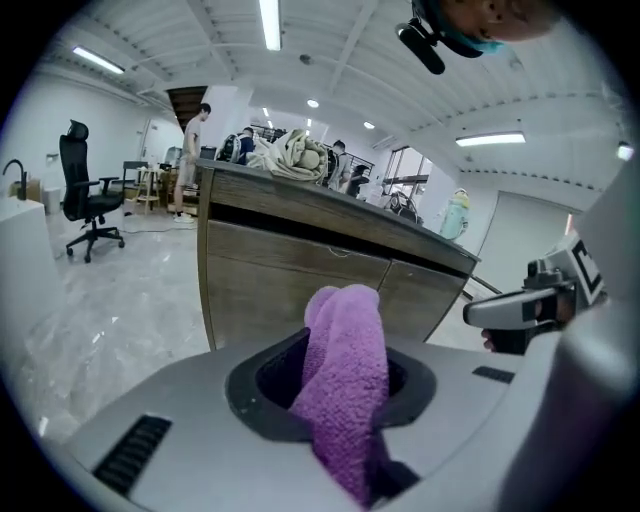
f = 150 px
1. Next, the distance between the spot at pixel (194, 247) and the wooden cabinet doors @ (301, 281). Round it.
Around 160 cm
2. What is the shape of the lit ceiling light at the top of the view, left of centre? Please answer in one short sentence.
The light is a long, narrow rectangle.
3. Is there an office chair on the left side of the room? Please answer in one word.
Yes
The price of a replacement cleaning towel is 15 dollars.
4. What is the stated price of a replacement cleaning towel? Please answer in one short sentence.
The replacement cleaning towel costs 15 dollars.
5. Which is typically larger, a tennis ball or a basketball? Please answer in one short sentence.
A basketball is typically larger than a tennis ball.
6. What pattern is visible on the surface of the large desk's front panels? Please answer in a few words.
A wood grain pattern.
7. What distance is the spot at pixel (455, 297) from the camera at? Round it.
Around 44 cm
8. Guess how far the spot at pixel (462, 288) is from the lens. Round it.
Around 44 cm
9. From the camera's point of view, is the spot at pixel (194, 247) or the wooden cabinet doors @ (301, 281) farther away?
The spot at pixel (194, 247)
